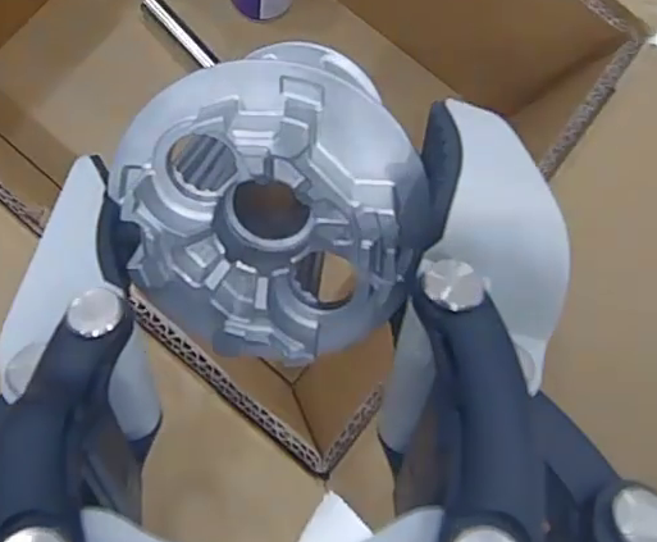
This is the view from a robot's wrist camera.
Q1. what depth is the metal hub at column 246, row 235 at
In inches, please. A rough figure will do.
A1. About 4 in

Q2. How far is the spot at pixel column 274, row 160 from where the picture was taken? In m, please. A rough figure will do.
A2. About 0.11 m

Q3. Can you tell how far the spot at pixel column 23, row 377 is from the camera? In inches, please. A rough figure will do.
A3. About 3 in

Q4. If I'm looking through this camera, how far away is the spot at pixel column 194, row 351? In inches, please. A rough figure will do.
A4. About 10 in

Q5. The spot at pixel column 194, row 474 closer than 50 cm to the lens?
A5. Yes

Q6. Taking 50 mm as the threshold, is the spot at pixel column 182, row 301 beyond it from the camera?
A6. Yes

